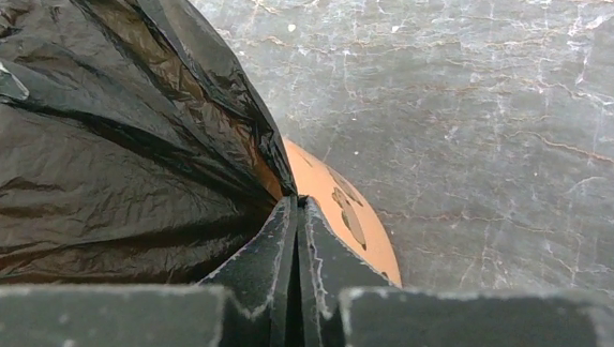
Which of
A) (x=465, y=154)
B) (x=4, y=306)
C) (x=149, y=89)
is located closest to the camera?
(x=4, y=306)

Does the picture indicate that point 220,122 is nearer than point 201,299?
No

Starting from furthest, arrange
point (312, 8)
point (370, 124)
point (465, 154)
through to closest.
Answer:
point (312, 8)
point (370, 124)
point (465, 154)

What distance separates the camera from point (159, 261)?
13.3 centimetres

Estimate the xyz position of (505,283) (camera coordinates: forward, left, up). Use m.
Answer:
(0.260, -0.110, -0.061)

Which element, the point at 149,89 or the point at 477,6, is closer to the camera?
the point at 149,89

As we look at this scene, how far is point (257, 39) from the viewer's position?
413 millimetres

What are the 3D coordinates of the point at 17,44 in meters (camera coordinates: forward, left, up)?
(0.118, 0.076, 0.034)

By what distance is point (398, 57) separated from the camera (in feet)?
1.08

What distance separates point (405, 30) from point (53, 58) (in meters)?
0.26

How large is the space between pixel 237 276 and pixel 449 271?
21.9 centimetres

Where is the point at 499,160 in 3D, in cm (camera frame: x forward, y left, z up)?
(27.7, -11.5, 0.8)

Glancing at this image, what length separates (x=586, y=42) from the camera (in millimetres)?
265

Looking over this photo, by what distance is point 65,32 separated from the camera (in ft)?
0.41

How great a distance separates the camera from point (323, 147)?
347 mm

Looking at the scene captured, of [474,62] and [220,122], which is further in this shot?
[474,62]

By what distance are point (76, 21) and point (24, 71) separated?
2.1cm

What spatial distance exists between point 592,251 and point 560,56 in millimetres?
114

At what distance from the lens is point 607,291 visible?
0.768ft

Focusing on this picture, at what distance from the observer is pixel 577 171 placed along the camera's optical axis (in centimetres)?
25.3

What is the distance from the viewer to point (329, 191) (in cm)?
23.5

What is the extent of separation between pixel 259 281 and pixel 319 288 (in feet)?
0.04

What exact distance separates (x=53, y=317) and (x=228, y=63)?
121 mm
